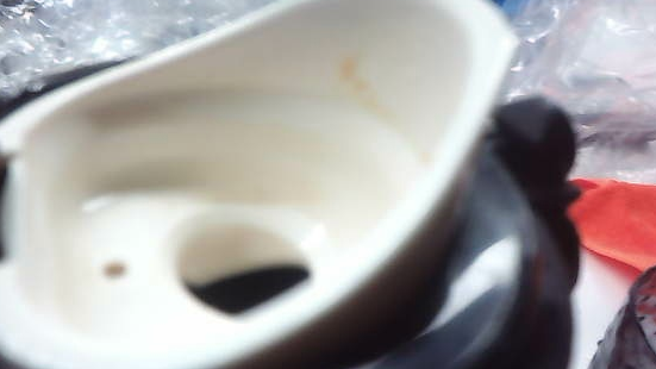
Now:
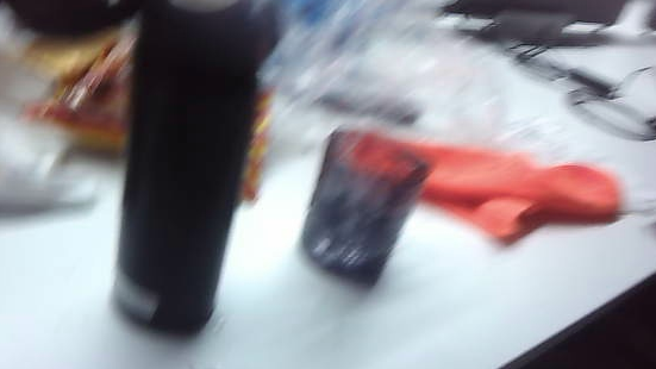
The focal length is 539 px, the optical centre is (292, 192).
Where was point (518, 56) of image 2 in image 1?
out of view
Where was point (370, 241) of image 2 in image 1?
out of view
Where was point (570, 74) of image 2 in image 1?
out of view
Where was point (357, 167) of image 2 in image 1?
out of view
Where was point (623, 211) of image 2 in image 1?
out of view
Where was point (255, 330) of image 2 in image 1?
out of view
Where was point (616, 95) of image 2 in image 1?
out of view
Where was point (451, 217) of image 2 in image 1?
out of view
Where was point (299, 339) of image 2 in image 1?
out of view
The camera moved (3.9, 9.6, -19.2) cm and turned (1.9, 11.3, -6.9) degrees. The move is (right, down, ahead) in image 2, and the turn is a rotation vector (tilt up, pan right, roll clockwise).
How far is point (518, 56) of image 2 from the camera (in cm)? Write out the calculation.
In image 1: out of view, so can't triangulate
Estimated depth: about 116.6 cm
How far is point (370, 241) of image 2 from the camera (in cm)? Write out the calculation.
In image 1: out of view, so can't triangulate
Estimated depth: about 38.4 cm
